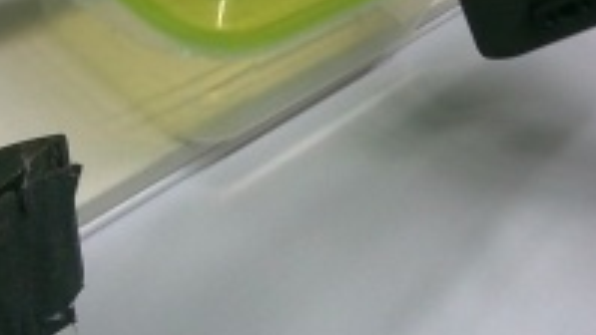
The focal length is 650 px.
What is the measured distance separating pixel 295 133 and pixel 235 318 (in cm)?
8.0

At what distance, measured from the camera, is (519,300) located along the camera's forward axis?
205 mm

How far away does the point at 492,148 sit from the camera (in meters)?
0.255

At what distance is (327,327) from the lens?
0.187 m

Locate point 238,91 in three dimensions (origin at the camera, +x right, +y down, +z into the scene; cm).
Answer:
(-2.0, -2.6, 22.2)

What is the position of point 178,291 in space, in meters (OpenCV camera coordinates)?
(-0.033, 0.035, 0.186)

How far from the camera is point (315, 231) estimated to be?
0.210 meters

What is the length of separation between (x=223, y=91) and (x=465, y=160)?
0.097 meters

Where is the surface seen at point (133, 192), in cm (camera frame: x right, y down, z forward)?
(-4.9, 0.7, 19.9)

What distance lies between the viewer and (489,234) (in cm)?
22.3

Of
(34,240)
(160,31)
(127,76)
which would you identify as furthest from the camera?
(127,76)

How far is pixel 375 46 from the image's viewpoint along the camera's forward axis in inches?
10.79

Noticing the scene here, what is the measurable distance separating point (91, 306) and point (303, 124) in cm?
10.3

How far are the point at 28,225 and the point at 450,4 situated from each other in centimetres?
27.4

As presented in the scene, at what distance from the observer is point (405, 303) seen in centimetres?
19.7

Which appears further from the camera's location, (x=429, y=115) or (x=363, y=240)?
(x=429, y=115)

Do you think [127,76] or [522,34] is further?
[127,76]

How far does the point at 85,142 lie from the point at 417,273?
0.110m

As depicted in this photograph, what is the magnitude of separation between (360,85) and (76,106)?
0.373 feet

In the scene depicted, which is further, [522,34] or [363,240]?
[363,240]

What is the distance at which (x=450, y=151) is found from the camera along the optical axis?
0.250 meters

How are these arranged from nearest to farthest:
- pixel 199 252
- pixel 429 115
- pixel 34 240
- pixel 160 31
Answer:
pixel 34 240, pixel 160 31, pixel 199 252, pixel 429 115

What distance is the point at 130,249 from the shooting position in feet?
0.632
